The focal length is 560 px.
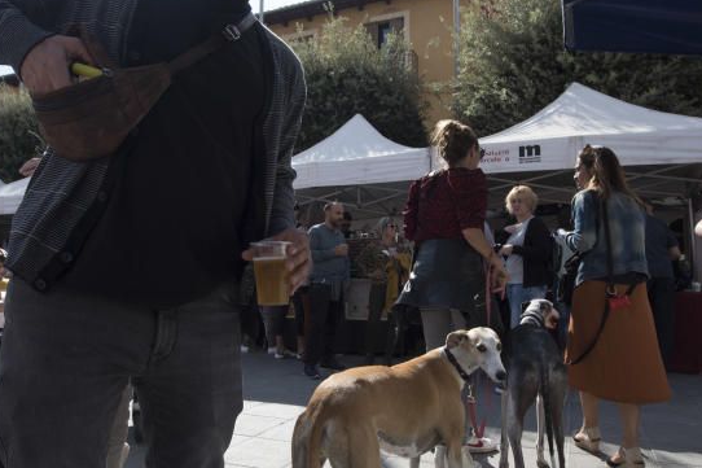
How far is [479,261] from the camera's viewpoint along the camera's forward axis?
11.4 feet

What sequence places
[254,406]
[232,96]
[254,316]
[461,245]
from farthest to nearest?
[254,406]
[461,245]
[254,316]
[232,96]

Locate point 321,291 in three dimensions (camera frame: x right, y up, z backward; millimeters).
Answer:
(-330, -660, -6509)

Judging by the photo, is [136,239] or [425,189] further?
[425,189]

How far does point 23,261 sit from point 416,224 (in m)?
2.79

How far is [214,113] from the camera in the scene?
128 cm

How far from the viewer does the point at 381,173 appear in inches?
295

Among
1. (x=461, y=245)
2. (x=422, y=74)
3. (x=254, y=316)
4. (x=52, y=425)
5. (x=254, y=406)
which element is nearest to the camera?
(x=52, y=425)

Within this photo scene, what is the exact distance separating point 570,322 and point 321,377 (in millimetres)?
3216

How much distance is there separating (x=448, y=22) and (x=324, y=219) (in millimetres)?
10798

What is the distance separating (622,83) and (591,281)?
861 cm

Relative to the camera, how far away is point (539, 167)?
21.0ft

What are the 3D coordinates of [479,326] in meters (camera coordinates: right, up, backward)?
(0.80, -0.57, -3.46)

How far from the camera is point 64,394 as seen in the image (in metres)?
1.08

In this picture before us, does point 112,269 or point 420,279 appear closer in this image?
point 112,269

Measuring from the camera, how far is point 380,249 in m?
7.32

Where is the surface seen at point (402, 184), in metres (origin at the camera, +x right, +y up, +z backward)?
(0.88, 0.83, -9.47)

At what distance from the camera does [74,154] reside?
1064mm

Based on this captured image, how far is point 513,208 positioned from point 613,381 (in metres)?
2.45

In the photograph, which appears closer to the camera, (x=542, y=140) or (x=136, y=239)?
(x=136, y=239)

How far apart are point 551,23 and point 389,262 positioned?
7.21 meters

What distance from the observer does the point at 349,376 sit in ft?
7.29

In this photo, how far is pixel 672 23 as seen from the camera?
3.71m
